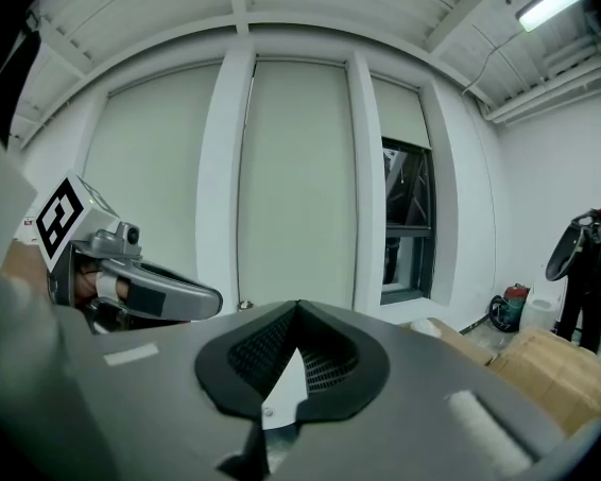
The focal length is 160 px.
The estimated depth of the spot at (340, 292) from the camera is 109.6 centimeters.
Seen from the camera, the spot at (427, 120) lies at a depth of 109.2 centimeters.
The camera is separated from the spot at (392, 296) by 135.5 centimeters.
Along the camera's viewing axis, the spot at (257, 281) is 103.5 centimeters out.
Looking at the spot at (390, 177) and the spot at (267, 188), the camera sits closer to the spot at (267, 188).
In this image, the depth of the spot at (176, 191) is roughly 92.5 centimeters.
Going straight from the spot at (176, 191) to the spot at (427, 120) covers 230.3 centimeters.
